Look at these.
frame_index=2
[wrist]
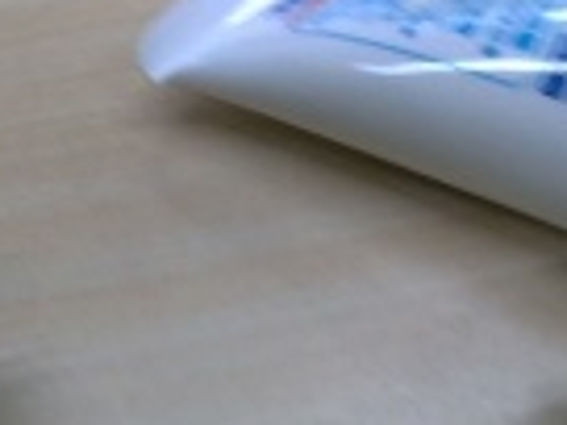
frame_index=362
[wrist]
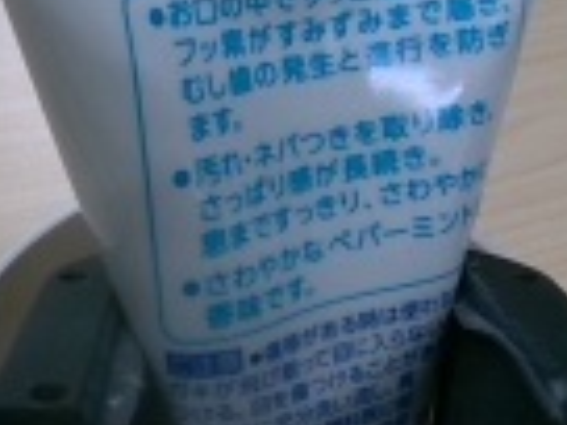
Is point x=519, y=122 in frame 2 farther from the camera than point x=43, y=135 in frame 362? no
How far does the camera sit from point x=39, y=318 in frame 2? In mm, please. about 114 mm
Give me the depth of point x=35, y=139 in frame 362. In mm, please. about 271 mm
